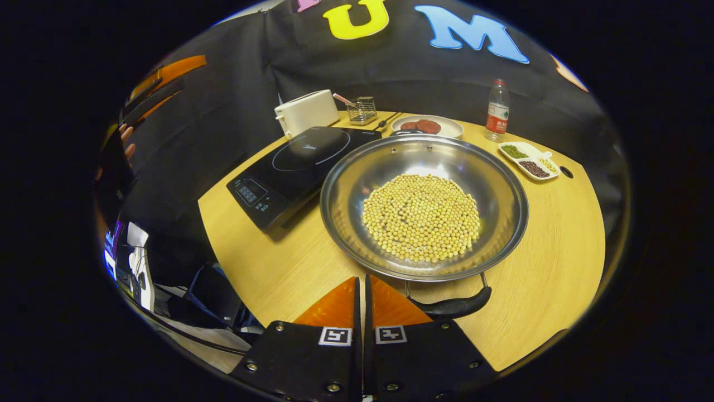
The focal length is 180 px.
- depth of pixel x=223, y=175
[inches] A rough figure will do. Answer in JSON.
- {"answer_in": 36}
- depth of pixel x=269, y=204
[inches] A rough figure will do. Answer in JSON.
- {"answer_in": 11}
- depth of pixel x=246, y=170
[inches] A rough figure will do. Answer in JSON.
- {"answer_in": 15}
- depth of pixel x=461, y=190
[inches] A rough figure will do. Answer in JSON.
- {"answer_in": 10}
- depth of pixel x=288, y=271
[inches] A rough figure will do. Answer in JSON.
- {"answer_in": 9}
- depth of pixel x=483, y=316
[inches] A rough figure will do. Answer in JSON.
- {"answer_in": 5}
